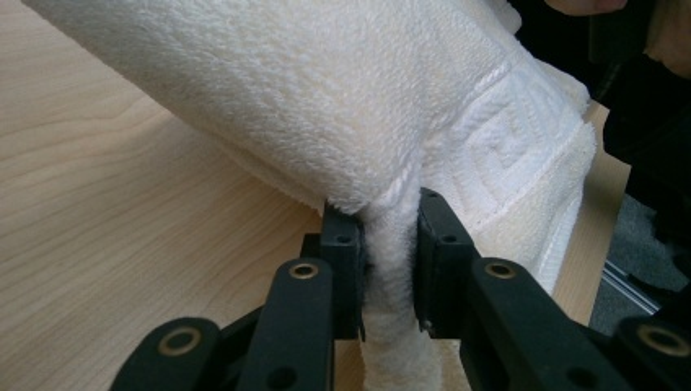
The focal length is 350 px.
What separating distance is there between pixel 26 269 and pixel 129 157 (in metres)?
0.062

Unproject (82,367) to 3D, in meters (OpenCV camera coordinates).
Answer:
(-0.088, 0.058, 0.117)

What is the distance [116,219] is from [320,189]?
11.1 centimetres

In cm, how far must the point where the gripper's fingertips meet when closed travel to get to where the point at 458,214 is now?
2.8

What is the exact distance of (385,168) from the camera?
0.086m

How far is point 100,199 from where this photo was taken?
6.03 inches

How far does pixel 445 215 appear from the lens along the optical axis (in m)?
0.088

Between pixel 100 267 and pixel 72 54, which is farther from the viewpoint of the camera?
pixel 72 54

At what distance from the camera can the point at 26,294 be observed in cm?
12.5

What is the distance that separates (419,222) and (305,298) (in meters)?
0.039

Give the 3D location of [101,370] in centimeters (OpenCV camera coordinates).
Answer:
(-8.2, 6.0, 11.8)

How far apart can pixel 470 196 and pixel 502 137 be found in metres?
0.029

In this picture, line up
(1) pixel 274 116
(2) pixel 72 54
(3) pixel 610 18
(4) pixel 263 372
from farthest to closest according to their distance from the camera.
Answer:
(2) pixel 72 54 → (3) pixel 610 18 → (1) pixel 274 116 → (4) pixel 263 372

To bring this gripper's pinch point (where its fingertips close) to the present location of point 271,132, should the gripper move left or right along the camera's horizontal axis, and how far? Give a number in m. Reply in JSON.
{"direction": "left", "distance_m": 0.027}

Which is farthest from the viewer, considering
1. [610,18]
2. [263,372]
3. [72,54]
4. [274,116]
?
[72,54]

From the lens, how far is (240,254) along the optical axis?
0.511 feet

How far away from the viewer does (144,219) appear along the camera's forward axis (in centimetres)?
15.3

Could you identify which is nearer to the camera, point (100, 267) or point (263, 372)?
point (263, 372)

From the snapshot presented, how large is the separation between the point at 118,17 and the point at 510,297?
0.092 meters

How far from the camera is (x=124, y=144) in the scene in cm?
17.3

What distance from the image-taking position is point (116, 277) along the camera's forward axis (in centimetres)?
13.6

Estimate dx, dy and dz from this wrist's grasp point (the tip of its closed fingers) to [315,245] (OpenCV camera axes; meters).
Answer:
(-0.018, 0.006, -0.025)

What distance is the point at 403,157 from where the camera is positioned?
3.54 inches

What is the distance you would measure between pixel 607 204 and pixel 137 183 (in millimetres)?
297

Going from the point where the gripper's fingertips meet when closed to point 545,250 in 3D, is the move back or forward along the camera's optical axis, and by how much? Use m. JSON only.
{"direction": "forward", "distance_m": 0.023}

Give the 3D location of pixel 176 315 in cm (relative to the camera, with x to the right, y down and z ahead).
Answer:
(-6.4, 4.6, 13.4)
